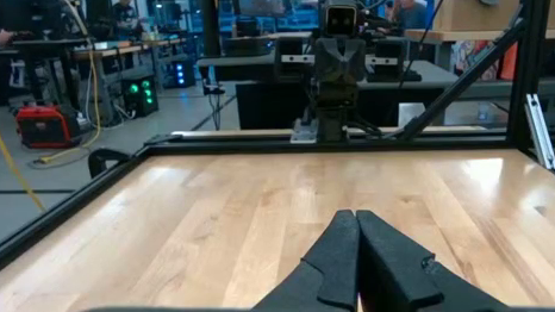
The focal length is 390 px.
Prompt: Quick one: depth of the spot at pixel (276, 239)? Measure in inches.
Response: 18 in

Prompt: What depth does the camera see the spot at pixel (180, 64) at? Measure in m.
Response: 5.95 m

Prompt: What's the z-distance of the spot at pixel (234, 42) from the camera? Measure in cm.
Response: 121 cm

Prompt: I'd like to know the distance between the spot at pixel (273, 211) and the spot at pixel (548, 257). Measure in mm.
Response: 333 mm

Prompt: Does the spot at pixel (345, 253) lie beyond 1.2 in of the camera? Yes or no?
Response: yes

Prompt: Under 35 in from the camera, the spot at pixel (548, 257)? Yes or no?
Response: yes

